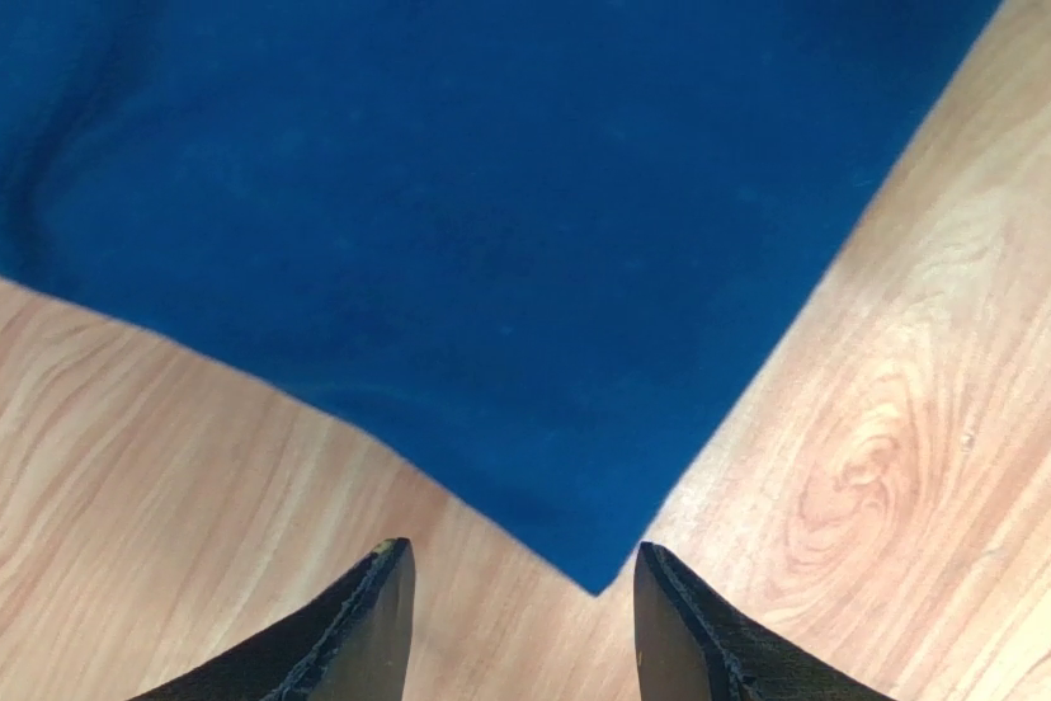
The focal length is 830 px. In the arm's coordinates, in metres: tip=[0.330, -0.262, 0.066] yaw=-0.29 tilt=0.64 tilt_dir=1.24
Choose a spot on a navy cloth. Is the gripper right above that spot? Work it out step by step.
Navy cloth: at (480, 211)
Spot straight below the gripper: (519, 490)
Error right in the picture ~ -0.008 m
Error up in the picture ~ 0.065 m
Picture right, in the arm's axes = (cos(yaw), sin(yaw)) = (cos(-0.29), sin(-0.29)) = (0.958, -0.286)
Picture up, in the arm's axes = (-sin(yaw), cos(yaw)) = (0.286, 0.958)
Move = error right * picture right + error up * picture up = -0.008 * (0.958, -0.286) + 0.065 * (0.286, 0.958) = (0.011, 0.065) m
Target = tip + move = (0.330, -0.262) + (0.011, 0.065) = (0.341, -0.197) m
Distance to move = sqrt(0.011**2 + 0.065**2) = 0.066 m
Lined up (within 0.02 m)? 0.066 >= 0.02, so no
